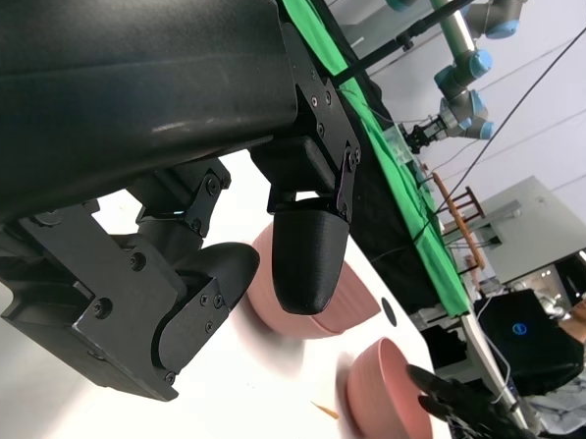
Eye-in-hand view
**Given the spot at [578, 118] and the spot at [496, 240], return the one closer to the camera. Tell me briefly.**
The spot at [496, 240] is the nearer one.

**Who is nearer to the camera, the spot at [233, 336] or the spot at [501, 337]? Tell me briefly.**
Closer: the spot at [233, 336]

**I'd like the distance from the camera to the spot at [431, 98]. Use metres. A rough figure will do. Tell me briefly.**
Estimated at 2.2 m.

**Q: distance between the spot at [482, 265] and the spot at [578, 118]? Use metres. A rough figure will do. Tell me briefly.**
About 1.4 m apart.

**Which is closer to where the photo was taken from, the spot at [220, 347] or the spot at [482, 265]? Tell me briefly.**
It's the spot at [220, 347].

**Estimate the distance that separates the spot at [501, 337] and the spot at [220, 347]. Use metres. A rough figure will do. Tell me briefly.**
roughly 1.6 m

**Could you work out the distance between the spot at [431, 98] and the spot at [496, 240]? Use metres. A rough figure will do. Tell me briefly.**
Somewhere around 0.9 m.

